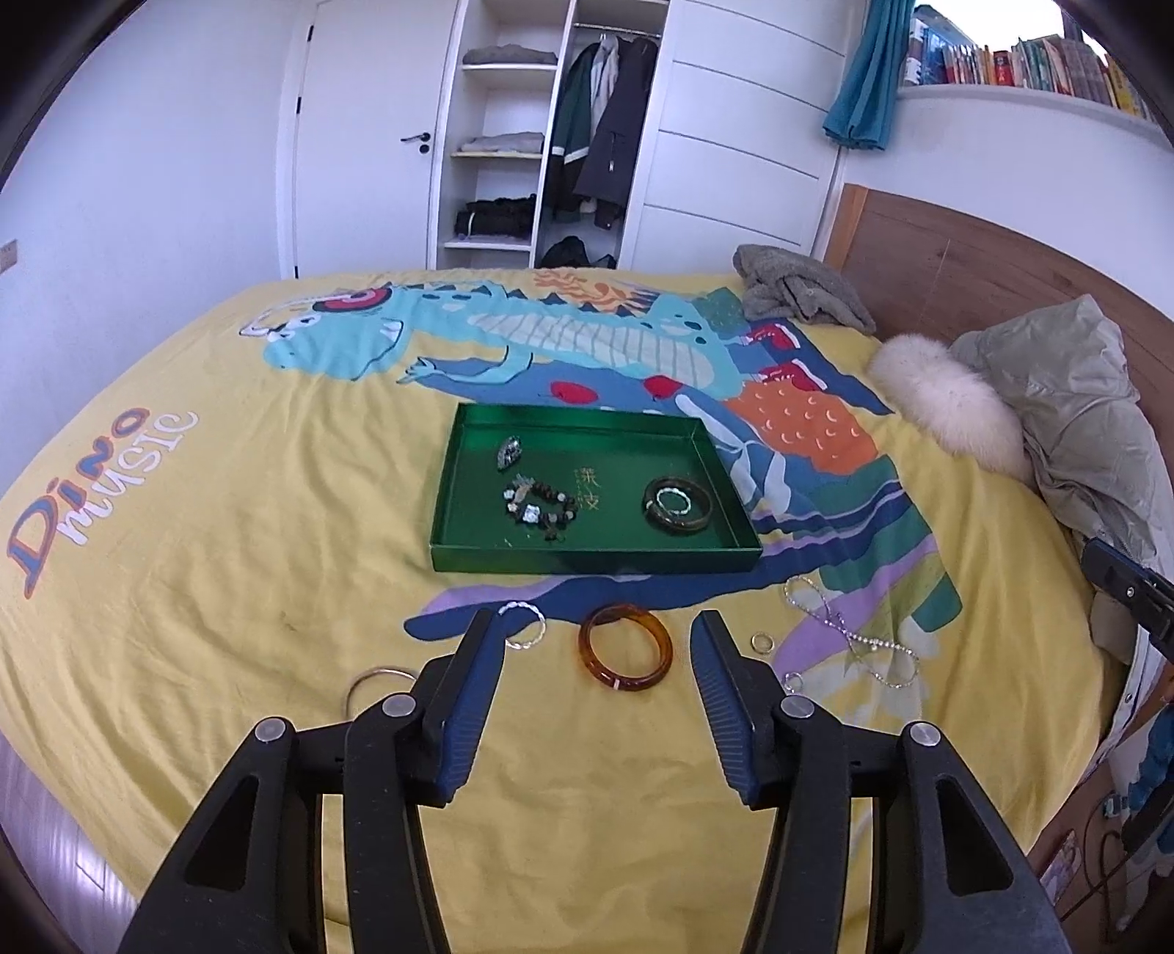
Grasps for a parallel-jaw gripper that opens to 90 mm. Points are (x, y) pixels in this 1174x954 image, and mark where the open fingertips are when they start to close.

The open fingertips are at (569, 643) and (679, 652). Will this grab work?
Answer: Yes

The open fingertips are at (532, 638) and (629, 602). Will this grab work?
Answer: No

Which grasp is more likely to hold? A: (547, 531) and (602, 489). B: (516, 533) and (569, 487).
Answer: B

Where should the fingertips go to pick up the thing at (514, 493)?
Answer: [[507, 530], [561, 482]]

